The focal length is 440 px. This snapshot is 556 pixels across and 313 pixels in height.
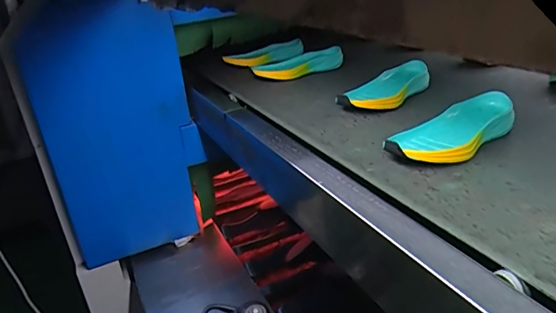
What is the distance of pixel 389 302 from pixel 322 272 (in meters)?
0.327

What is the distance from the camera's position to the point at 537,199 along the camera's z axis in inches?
18.29

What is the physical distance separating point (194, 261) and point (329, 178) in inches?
27.01

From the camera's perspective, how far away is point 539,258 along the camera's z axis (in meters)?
0.380

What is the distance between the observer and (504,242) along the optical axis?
406 mm

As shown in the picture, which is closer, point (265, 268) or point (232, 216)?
point (265, 268)

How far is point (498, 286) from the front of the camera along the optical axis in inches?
13.86

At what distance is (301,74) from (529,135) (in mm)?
495

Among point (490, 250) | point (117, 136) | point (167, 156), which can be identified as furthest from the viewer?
point (167, 156)

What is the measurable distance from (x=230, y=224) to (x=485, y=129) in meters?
0.899

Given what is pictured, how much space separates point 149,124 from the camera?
128.8cm

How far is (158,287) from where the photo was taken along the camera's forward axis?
1065 millimetres

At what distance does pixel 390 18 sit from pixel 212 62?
976mm

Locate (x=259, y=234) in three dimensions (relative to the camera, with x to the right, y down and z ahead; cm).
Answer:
(-5.6, 23.5, 133.6)

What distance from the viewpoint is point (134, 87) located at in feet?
3.621

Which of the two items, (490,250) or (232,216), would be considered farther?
(232,216)

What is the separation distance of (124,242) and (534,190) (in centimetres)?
156.2

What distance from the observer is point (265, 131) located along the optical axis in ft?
2.294

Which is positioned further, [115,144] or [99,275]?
[115,144]

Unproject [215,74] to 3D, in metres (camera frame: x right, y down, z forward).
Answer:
(-0.166, -0.216, 1.166)

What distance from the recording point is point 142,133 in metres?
1.326

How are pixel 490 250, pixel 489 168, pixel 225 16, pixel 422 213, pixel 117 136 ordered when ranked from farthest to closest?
1. pixel 117 136
2. pixel 225 16
3. pixel 489 168
4. pixel 422 213
5. pixel 490 250

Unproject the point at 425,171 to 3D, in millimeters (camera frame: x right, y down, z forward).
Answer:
(180, 19, 538)
